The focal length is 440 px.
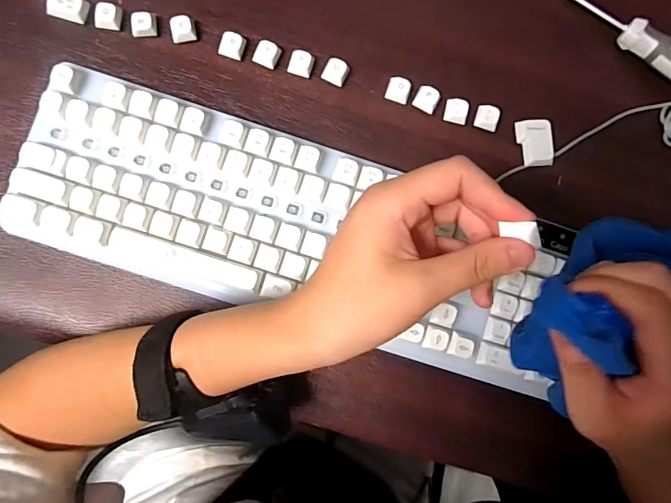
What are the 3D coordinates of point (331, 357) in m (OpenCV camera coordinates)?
(-0.001, 0.051, 0.212)

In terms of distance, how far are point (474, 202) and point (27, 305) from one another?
1.032 ft

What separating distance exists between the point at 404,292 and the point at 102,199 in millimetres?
227

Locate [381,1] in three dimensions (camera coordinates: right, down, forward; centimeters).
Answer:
(3.9, -20.9, 36.1)

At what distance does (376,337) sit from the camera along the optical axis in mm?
207

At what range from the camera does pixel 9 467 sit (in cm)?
24.9

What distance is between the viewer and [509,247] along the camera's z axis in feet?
0.65

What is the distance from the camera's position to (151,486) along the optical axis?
1.584ft

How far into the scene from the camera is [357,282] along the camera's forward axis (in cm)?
20.0

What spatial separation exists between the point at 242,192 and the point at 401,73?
15.9 cm

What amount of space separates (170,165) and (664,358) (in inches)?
12.28

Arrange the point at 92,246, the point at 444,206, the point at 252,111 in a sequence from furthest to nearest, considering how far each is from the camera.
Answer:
the point at 252,111 → the point at 92,246 → the point at 444,206

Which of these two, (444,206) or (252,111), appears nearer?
(444,206)

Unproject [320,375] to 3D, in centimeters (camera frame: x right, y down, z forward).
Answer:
(-1.1, 9.0, 32.2)

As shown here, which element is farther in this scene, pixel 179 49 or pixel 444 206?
pixel 179 49

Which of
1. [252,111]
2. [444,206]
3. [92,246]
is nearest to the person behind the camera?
[444,206]

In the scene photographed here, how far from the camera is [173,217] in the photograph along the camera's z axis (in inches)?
12.06

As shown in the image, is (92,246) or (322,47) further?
(322,47)

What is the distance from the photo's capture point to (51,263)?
0.32m

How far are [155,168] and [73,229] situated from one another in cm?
6.9

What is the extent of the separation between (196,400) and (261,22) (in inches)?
11.26

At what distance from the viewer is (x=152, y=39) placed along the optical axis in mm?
337

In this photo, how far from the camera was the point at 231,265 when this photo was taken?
30.5 cm
